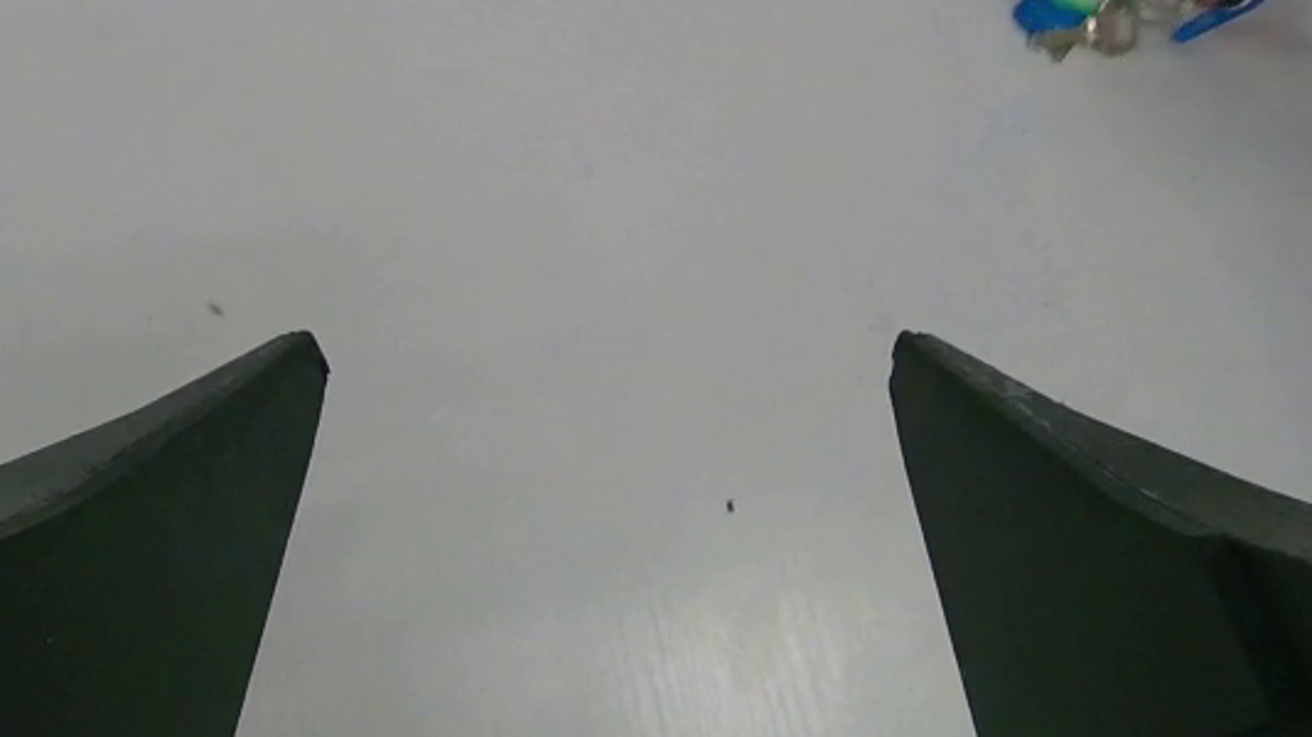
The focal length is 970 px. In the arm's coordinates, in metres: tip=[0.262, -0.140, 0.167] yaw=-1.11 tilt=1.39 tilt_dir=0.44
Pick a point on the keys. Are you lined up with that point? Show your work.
Keys: at (1099, 23)
Where the gripper would land if it went straight down: (532, 553)
Error right in the image ≈ 0.238 m
Error up in the image ≈ 0.230 m
Image right, in the arm's axes = (cos(yaw), sin(yaw)) = (cos(-1.11), sin(-1.11)) = (0.445, -0.896)
Image up, in the arm's axes = (-sin(yaw), cos(yaw)) = (0.896, 0.445)
Move = error right × image right + error up × image up = 0.238 × (0.445, -0.896) + 0.230 × (0.896, 0.445) = (0.312, -0.111) m
New position = tip + move = (0.262, -0.140) + (0.312, -0.111) = (0.574, -0.251) m
Length of the move = √(0.312² + (-0.111)²) = 0.331 m
Lined up (within 0.02 m)? 0.331 ≥ 0.02, so no
